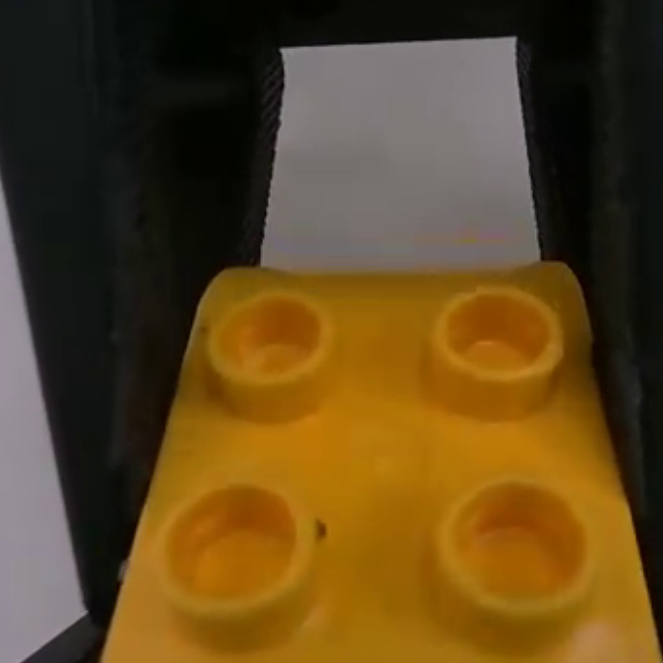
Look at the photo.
The side offset from the fingertips to the yellow block at (x=383, y=514) works out to 2 mm left.
To aim directly at the yellow block at (x=383, y=514), the end effector must shift, in its own camera frame, up.
